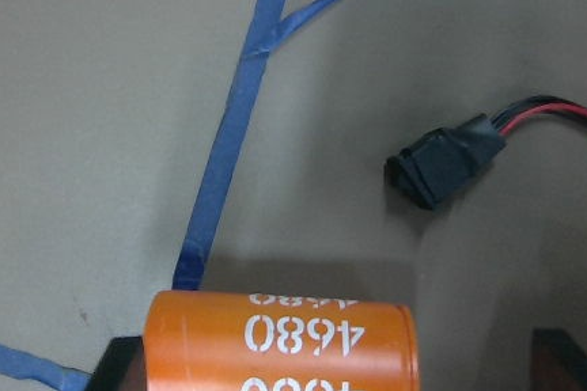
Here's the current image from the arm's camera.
My fingers need to get to the orange cylinder at (280, 372). Left or right, up or down, forward or back, by how much each, in inches?
Left 0.5 inches, then down 0.4 inches, then forward 0.2 inches
